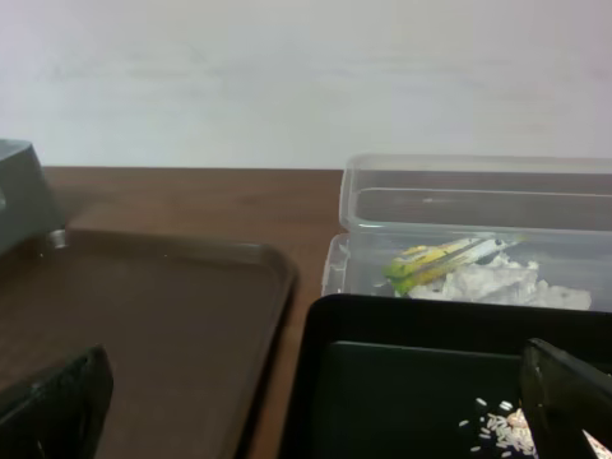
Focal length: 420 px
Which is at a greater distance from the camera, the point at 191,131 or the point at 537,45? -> Probably the point at 191,131.
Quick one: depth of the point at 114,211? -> Approximately 522 mm.
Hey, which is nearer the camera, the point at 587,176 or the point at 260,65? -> It looks like the point at 587,176 is nearer.
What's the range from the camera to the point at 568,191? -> Depth: 371 mm.
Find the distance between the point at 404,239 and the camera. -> About 349 mm from the camera.
